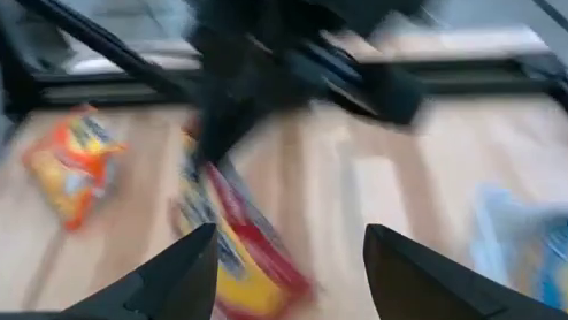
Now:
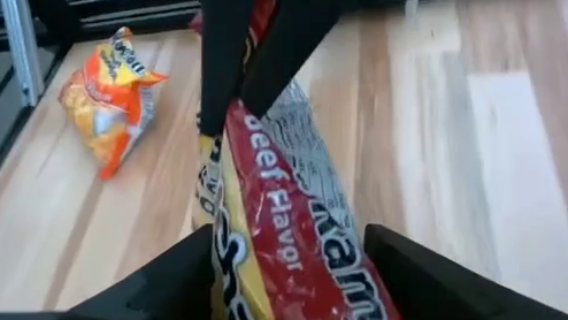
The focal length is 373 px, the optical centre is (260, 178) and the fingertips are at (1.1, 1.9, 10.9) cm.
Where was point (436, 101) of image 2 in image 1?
[333, 174]
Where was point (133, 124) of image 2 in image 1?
[98, 187]
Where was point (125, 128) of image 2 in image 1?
[90, 189]
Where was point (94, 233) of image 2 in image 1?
[59, 277]
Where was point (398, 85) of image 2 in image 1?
[306, 161]
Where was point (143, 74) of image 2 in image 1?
[108, 145]
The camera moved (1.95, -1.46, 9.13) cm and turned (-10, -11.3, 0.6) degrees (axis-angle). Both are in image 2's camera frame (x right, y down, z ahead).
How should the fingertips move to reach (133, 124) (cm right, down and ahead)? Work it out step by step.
Match in image 1: (98, 187)
Lens distortion: small
Corrected for the turn = (98, 187) rotated by (10, 11.3, -0.6) degrees = (178, 124)
Disparity in x = 178 - 133 = 45 px
Pixels from centre = 178 - 260 = -82 px
Depth = (focal length * move right - pixels from centre * move ahead) / disparity = (373 * 1.95 - (-82) * 9.13) / 45 = (727.35 - (-748.66)) / 45 = 1476.01 / 45 = 32.8 cm
Right of the camera = (x - centre x) * depth / focal length = (133 - 260) * 32.8 / 373 = -11.2 cm
Down from the camera = (y - centre y) * depth / focal length = (124 - 178) * 32.8 / 373 = -4.7 cm
From the fingertips = (right, down, depth) - fingertips = (-11.2, -4.7, 32.8) - (1.1, 1.9, 10.9) = (-12.3, -6.6, 21.9) cm
If I closed now, would that point be between the fingertips? no
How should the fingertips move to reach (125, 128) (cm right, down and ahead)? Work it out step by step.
Match in image 1: (90, 189)
Lens distortion: small
Corrected for the turn = (90, 189) rotated by (10, 11.3, -0.6) degrees = (171, 126)
Disparity in x = 171 - 125 = 46 px
Pixels from centre = 171 - 260 = -89 px
Depth = (focal length * move right - pixels from centre * move ahead) / disparity = (373 * 1.95 - (-89) * 9.13) / 46 = (727.35 - (-812.57)) / 46 = 1539.92 / 46 = 33.5 cm
Right of the camera = (x - centre x) * depth / focal length = (125 - 260) * 33.5 / 373 = -12.1 cm
Down from the camera = (y - centre y) * depth / focal length = (128 - 178) * 33.5 / 373 = -4.5 cm
From the fingertips = (right, down, depth) - fingertips = (-12.1, -4.5, 33.5) - (1.1, 1.9, 10.9) = (-13.2, -6.4, 22.6) cm
If I closed now, would that point be between the fingertips? no
